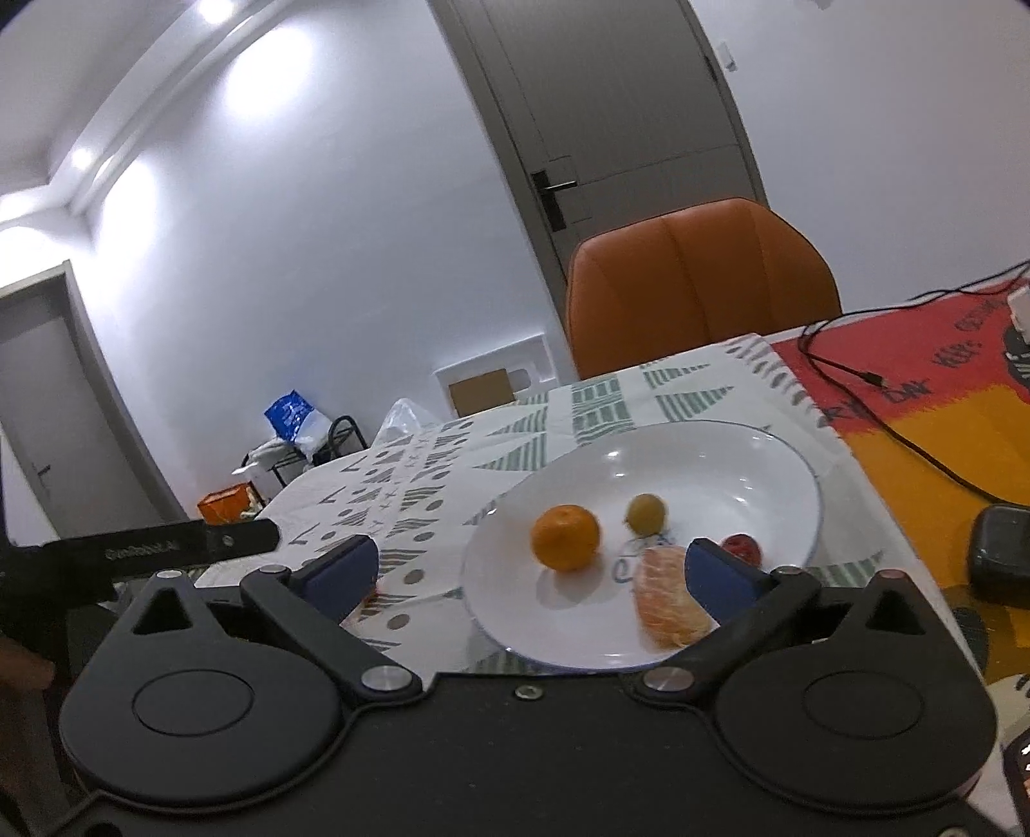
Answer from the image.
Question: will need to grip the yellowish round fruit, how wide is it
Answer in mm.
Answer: 25 mm

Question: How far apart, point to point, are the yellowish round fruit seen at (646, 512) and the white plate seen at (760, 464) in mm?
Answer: 76 mm

